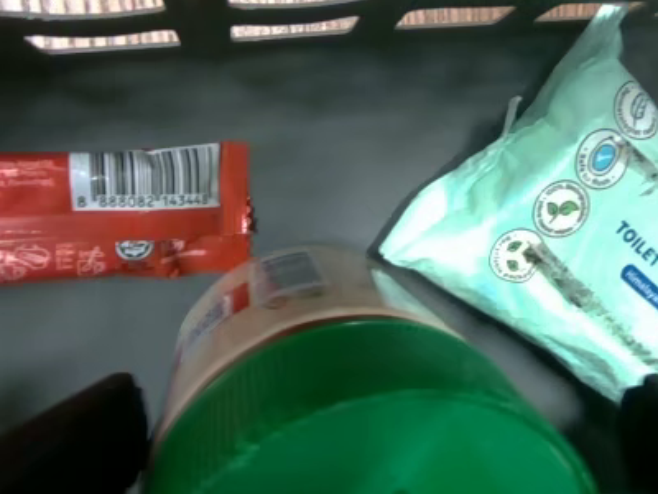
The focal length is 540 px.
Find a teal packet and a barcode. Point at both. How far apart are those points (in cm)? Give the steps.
Teal packet: at (586, 233), depth ≈ 13.3 cm
Barcode: at (163, 178), depth ≈ 12.4 cm
Offset in the image plane ≈ 10.2 cm
Depth offset = 13.3 - 12.4 = 0.9 cm
Straight-line distance = sqrt(offset in the image plane^2 + depth offset^2) = sqrt(10.2^2 + 0.9^2) = 10.2 cm
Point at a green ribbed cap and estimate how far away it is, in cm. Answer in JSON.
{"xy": [364, 415], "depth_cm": 6.5}
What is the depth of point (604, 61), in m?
0.130
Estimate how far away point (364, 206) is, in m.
0.146
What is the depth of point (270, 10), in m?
0.101
